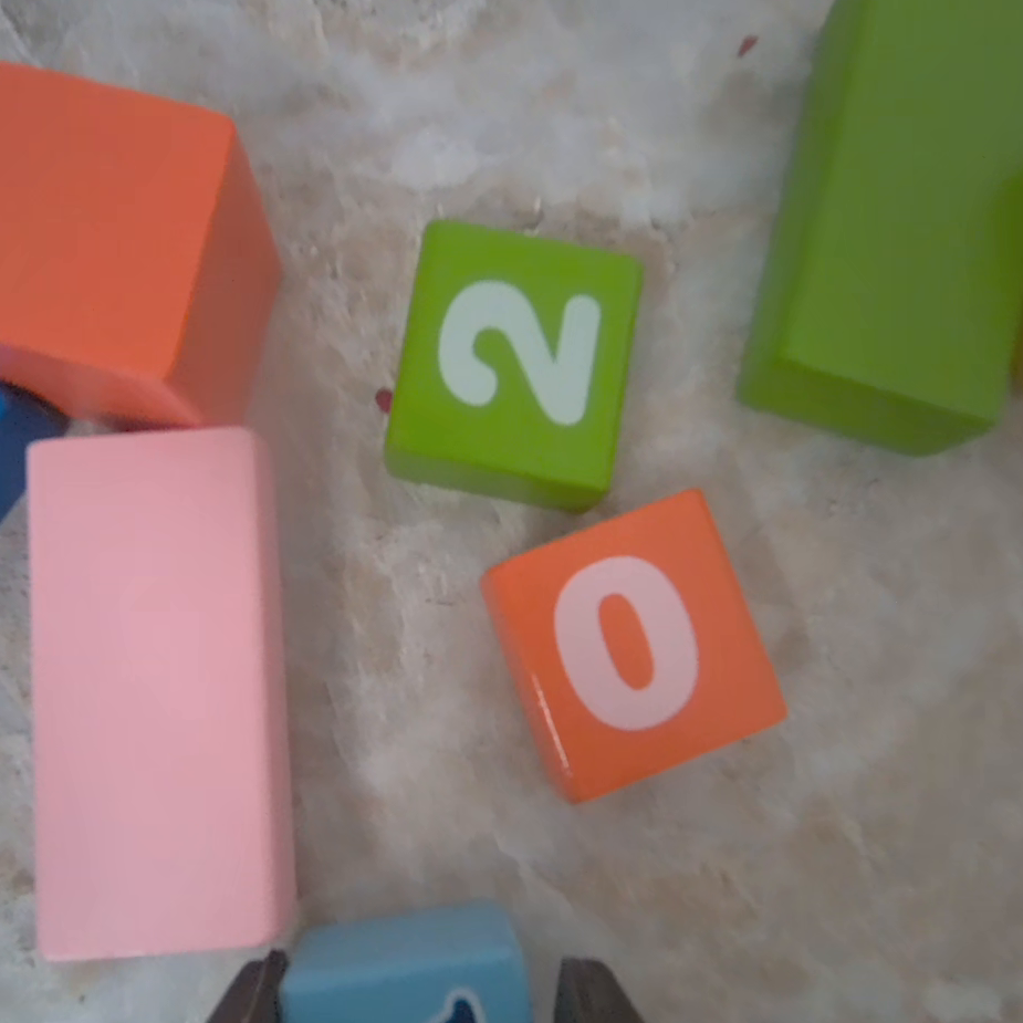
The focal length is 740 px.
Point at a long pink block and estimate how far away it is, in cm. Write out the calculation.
Location: (157, 688)
Edges: (32, 699), (284, 688)
Span in pixels = sqrt((284 - 32)**2 + (699 - 688)**2) = 252 px
Physical span ~ 3.2 cm
Distance from the camera = focal length * physical span / span in pixels = 740 * 3.2 / 252 = 9.4 cm
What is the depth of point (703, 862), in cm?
10.7
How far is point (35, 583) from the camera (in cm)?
9.6
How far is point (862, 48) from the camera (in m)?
0.101
